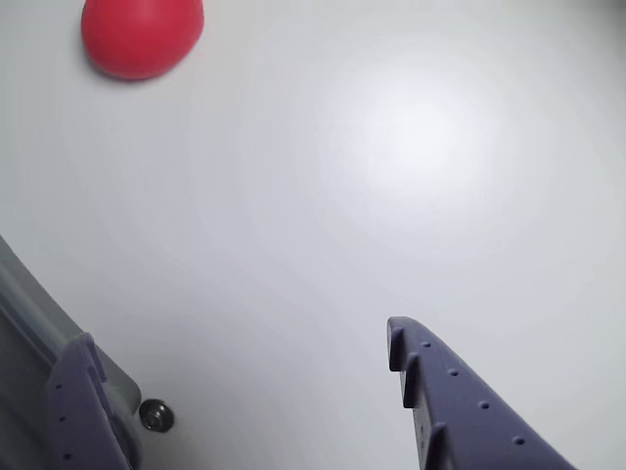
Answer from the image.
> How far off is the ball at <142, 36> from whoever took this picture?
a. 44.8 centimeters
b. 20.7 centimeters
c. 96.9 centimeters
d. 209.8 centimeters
b
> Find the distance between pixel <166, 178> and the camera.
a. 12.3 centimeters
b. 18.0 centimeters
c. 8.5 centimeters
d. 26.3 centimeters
d
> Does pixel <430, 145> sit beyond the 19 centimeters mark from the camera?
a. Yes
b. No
a
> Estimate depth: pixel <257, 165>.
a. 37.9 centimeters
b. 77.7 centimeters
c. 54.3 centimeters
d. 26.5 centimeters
d
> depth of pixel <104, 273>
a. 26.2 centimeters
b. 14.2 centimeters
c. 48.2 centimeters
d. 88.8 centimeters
a
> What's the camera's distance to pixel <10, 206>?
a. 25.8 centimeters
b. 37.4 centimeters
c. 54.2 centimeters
a
